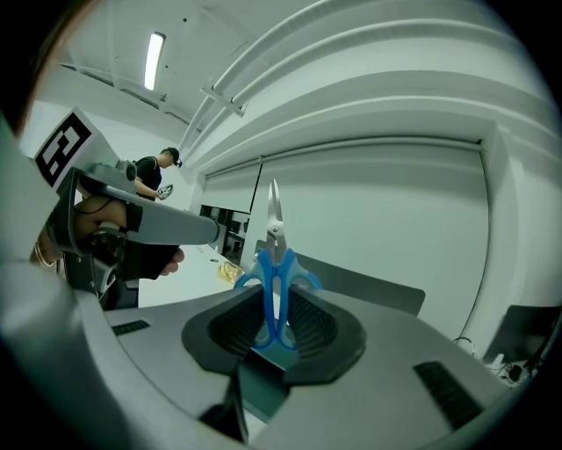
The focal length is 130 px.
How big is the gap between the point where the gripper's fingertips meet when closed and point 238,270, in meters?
0.684

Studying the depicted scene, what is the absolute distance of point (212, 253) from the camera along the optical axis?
1048 mm

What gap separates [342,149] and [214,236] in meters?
1.017

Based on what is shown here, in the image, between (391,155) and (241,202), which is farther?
(241,202)

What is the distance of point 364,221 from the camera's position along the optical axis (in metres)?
0.680

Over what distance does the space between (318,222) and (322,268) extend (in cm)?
40.3

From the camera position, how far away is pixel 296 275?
4.20 inches

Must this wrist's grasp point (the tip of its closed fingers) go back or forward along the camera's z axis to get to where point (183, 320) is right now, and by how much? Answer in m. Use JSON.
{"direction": "back", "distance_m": 0.060}

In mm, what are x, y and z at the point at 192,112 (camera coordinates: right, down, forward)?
(-2176, -2740, 2338)

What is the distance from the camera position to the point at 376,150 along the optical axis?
67.0 centimetres

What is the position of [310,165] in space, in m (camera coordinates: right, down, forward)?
(0.234, -0.448, 0.978)

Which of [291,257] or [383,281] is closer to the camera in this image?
[291,257]

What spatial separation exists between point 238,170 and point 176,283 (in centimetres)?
156.9

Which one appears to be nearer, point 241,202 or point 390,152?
point 390,152

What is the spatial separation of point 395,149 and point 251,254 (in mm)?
1392

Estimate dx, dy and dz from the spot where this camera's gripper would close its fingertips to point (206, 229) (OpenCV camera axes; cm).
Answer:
(-6.0, -4.6, 0.5)

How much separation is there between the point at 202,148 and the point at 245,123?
5.331 ft

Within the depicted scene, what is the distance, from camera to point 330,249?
784mm

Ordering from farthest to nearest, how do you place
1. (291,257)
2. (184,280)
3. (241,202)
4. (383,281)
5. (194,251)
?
1. (241,202)
2. (194,251)
3. (184,280)
4. (383,281)
5. (291,257)

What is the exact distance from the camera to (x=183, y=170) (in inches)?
104.29

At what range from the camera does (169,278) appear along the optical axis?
503mm

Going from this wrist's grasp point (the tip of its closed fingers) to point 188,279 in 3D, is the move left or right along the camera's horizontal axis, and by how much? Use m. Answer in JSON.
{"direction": "left", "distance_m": 0.455}

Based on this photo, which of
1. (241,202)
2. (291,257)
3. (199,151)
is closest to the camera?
(291,257)

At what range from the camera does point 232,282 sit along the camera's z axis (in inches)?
26.15

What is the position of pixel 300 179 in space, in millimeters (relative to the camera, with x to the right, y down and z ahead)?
(160, -341, 1015)

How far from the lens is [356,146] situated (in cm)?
75.6

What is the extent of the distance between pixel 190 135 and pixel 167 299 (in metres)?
2.007
